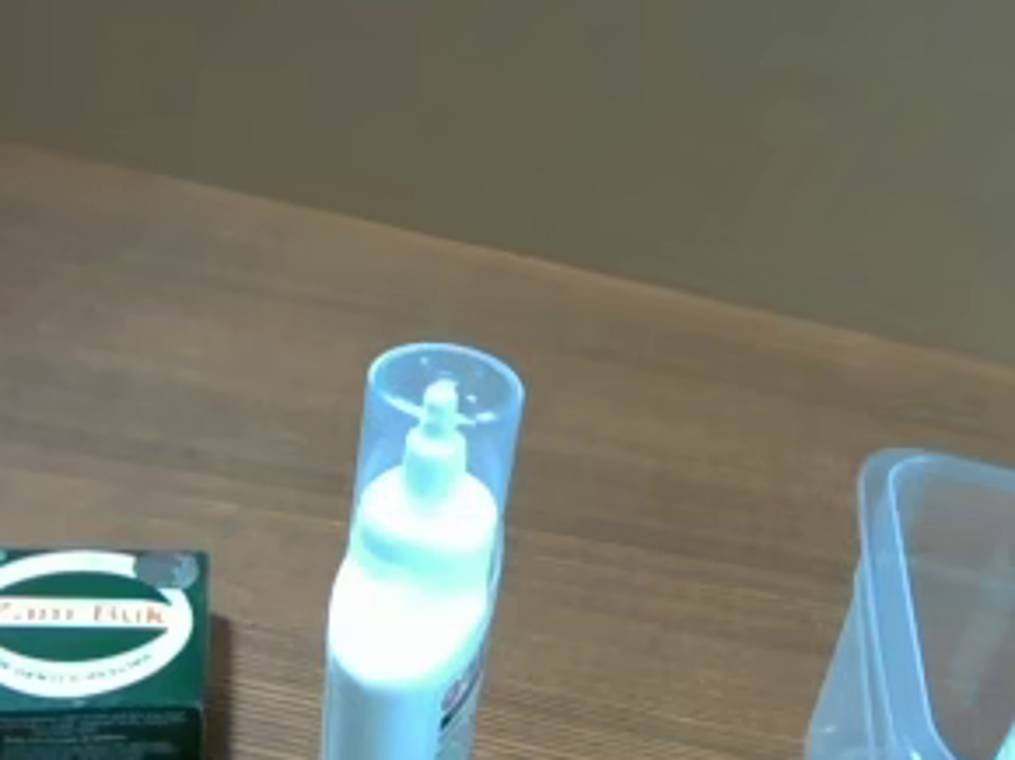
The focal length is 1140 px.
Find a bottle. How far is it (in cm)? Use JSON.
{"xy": [414, 586], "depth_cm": 21.2}
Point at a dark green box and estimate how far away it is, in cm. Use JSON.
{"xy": [64, 674], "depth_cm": 27.5}
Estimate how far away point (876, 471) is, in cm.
29.7
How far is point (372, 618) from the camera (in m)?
0.211
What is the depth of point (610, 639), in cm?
36.7
